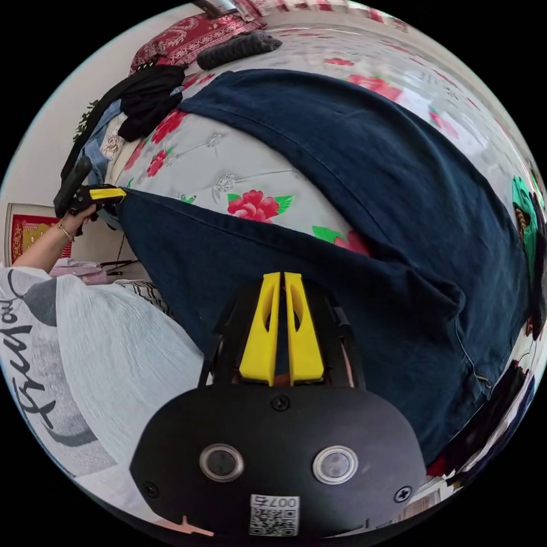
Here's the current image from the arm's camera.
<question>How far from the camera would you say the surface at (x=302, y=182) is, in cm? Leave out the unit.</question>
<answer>17.7</answer>
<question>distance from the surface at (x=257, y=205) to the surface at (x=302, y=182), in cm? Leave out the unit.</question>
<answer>6.4</answer>
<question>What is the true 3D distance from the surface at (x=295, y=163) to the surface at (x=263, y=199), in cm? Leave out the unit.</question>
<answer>6.6</answer>
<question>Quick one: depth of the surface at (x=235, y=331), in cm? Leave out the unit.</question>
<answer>7.7</answer>
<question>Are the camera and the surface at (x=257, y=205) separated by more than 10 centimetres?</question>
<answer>Yep</answer>
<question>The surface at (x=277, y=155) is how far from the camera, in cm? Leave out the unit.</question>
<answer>18.8</answer>
